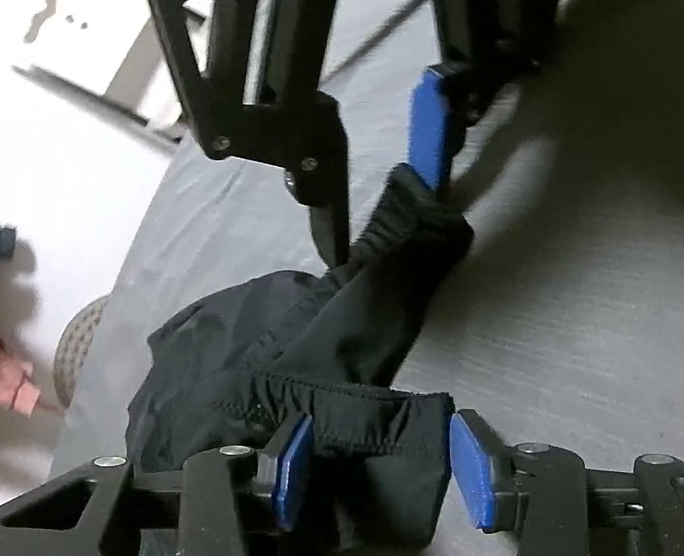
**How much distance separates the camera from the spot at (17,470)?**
131.7 centimetres

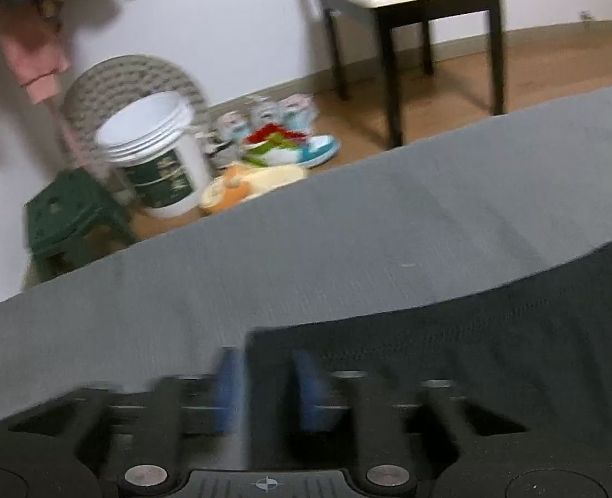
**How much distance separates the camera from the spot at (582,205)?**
18.2 centimetres

